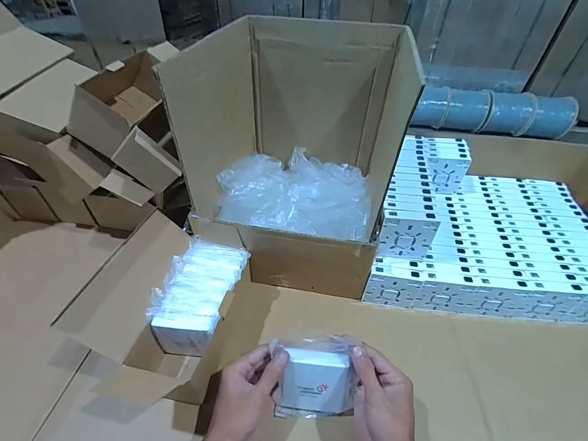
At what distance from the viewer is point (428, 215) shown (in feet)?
1.521

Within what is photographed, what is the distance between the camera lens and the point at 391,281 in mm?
493

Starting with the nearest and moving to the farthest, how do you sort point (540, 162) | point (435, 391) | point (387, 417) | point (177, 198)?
point (387, 417), point (435, 391), point (177, 198), point (540, 162)

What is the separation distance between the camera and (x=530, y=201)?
637mm

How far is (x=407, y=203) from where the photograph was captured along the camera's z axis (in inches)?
19.09

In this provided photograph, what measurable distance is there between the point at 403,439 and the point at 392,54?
578 millimetres

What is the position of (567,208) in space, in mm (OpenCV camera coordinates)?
(578, -25, 622)

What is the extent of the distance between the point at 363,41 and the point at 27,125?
0.608 m

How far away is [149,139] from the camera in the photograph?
43.1 cm

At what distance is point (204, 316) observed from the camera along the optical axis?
40.7 centimetres

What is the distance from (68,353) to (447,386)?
575 millimetres

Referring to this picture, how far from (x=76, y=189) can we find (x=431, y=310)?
27.10 inches

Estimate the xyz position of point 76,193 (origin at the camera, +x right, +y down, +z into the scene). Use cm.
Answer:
(-41.0, -5.1, 55.9)

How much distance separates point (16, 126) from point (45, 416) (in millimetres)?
454

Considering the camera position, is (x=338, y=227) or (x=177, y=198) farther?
(x=177, y=198)

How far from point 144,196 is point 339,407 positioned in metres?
0.438

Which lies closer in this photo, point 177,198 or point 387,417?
point 387,417

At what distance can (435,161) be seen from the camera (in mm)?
602

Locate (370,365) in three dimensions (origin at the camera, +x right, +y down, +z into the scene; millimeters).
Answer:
(92, 172, 349)

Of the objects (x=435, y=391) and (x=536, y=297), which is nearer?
(x=435, y=391)

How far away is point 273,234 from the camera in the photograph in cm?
46.7

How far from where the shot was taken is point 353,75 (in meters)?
0.574

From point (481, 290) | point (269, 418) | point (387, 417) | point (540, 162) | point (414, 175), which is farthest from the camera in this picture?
point (540, 162)
